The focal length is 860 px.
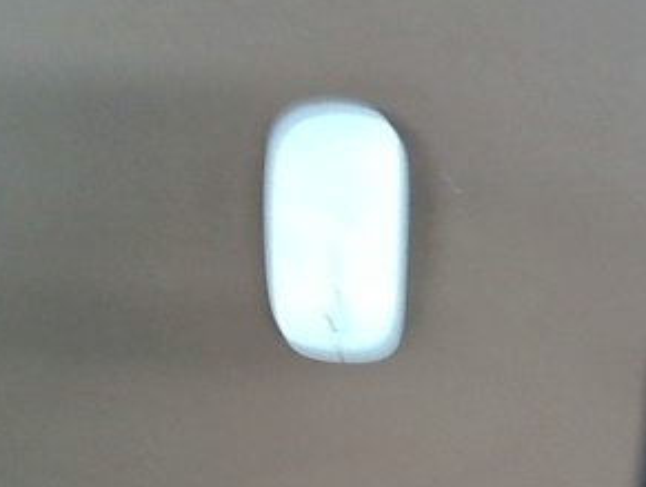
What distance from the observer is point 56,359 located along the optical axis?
428mm

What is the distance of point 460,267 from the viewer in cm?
38.9

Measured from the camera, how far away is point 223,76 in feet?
1.251

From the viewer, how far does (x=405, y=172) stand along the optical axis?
373 mm

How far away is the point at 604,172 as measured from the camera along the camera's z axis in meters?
0.368

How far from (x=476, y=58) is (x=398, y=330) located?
0.125m

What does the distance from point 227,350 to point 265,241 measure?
0.058 m

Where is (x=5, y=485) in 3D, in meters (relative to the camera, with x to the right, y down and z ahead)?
(-0.161, 0.124, 0.452)

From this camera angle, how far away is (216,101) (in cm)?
38.4

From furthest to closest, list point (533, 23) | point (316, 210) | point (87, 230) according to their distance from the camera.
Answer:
point (87, 230)
point (316, 210)
point (533, 23)

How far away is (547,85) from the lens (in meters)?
0.362

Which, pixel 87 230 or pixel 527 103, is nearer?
pixel 527 103

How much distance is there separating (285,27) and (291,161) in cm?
5.5

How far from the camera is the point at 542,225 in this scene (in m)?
0.379

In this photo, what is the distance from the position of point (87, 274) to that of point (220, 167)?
0.083m

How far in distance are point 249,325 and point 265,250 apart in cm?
3.8

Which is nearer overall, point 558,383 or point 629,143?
point 629,143

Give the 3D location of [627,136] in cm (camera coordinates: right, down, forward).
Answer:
(13.1, -4.6, 36.3)

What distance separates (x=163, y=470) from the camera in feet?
1.433

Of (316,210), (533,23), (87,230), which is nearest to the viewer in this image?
(533,23)

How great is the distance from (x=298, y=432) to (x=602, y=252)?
17.0 cm

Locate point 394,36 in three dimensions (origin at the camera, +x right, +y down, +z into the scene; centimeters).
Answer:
(3.1, -8.6, 36.7)

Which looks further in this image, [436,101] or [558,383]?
[558,383]
